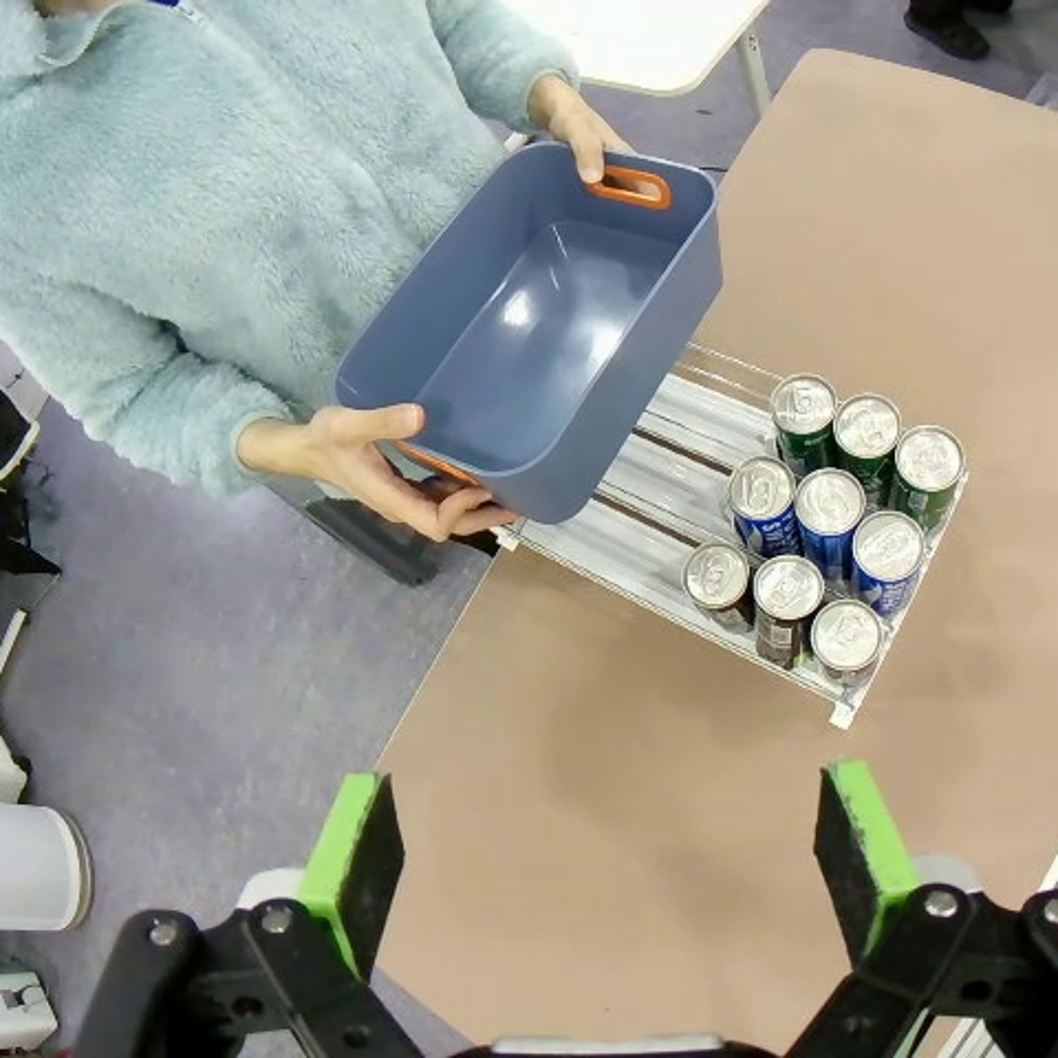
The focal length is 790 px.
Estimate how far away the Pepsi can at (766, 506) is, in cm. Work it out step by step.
True size ≈ 4.6 cm
Endpoints: (731, 509), (792, 504)
Apparent size = √((792 - 731)² + (509 - 504)²) = 61 px
Depth = focal length · true size / apparent size = 790 · 4.6 / 61 = 59.6 cm
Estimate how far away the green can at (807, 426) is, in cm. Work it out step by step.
True size ≈ 4.0 cm
Endpoints: (776, 426), (832, 426)
Apparent size = 832 - 776 = 56 px
Depth = focal length · true size / apparent size = 790 · 4.0 / 56 = 56.4 cm
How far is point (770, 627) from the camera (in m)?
0.58
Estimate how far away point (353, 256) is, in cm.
59.1
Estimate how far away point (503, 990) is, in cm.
65.4
